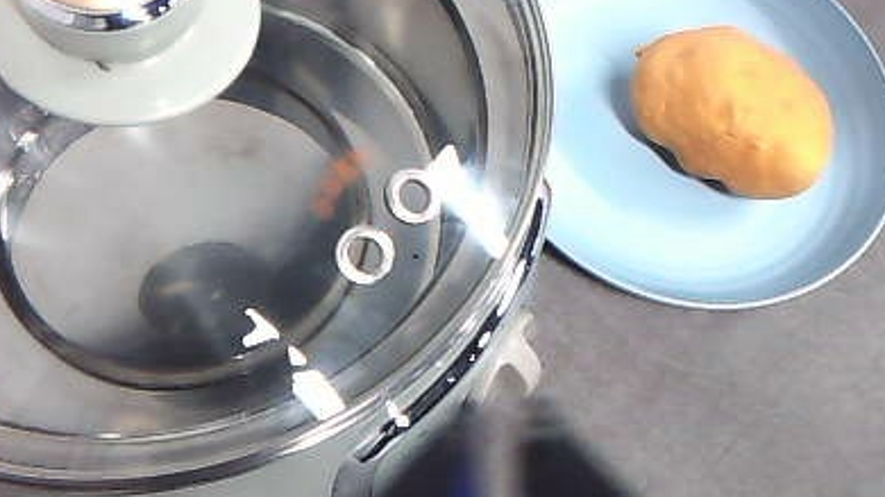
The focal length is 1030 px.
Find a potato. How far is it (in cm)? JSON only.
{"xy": [731, 110], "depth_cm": 43.9}
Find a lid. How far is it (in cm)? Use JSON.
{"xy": [144, 89], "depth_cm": 27.0}
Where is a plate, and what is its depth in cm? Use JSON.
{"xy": [822, 225], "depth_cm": 47.1}
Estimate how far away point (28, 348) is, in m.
0.331
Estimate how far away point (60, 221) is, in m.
0.367
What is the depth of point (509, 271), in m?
0.307
